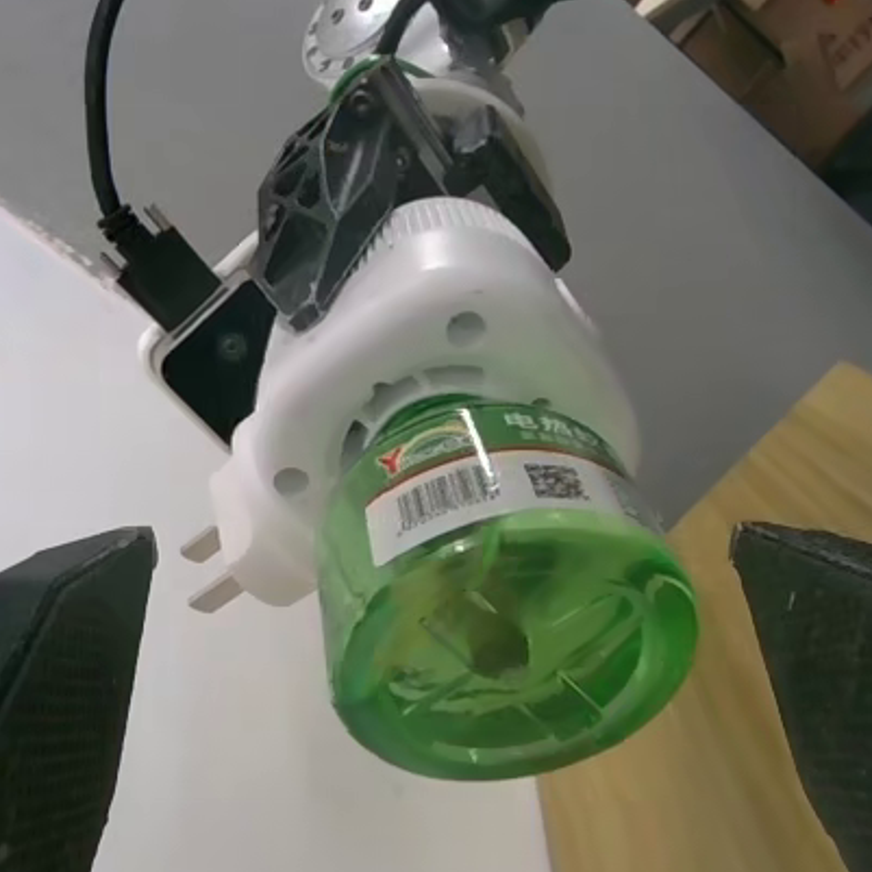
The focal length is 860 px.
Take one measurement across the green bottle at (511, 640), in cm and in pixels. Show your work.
Actual span ≈ 4.8 cm
Edges: (484, 401), (527, 774)
Apparent span = sqrt((527 - 484)^2 + (774 - 401)^2) = 375 px
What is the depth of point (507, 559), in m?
0.093
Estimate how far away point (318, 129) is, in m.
0.163
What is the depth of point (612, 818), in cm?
45.8
